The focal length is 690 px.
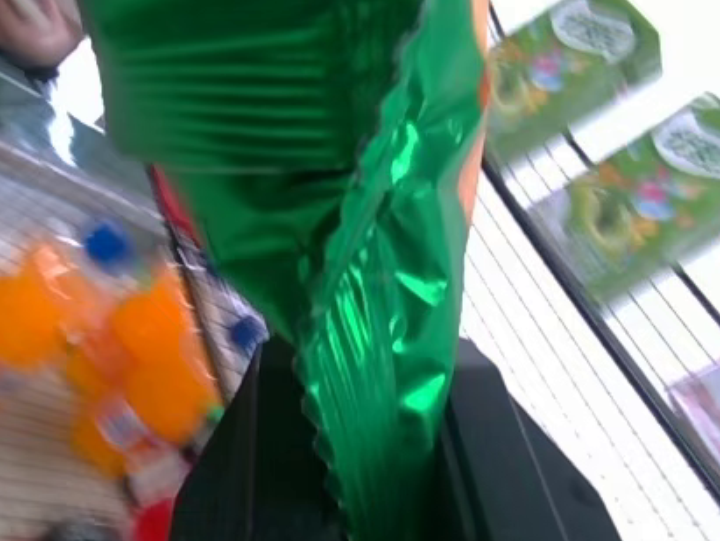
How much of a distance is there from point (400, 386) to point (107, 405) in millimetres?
429

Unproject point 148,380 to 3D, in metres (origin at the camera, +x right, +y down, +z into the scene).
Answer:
(-0.139, 0.073, 0.440)

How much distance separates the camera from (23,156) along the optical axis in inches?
19.67

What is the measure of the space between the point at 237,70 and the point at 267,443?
35mm

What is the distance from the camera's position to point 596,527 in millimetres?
63

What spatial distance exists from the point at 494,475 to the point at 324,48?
0.137 ft

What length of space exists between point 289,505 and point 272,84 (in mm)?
38

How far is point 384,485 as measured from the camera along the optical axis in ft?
0.21

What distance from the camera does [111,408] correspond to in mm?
444

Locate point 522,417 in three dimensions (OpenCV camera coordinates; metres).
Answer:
(0.016, 0.015, 0.071)

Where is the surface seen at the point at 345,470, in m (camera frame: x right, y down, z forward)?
(-0.001, 0.018, 0.062)

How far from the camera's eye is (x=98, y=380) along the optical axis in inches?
18.39

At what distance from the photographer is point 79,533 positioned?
0.28 metres

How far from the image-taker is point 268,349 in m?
0.07

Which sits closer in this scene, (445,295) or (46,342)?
(445,295)

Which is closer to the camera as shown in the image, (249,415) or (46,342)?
(249,415)

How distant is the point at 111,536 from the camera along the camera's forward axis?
283 millimetres

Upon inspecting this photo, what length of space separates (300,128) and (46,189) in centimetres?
52.7

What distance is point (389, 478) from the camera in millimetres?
65

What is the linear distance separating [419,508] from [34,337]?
1.131 feet
